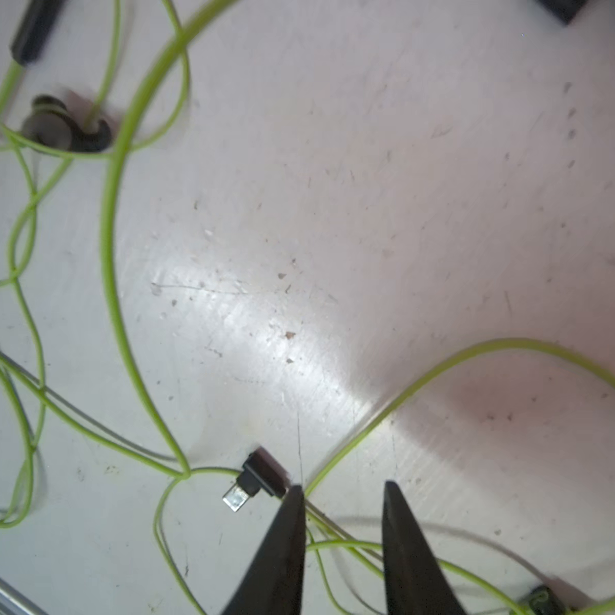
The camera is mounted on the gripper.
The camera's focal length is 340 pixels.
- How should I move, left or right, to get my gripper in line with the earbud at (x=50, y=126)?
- Left
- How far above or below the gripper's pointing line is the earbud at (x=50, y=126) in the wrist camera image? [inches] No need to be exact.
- Up 3 inches
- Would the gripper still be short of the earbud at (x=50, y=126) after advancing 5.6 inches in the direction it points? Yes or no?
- No
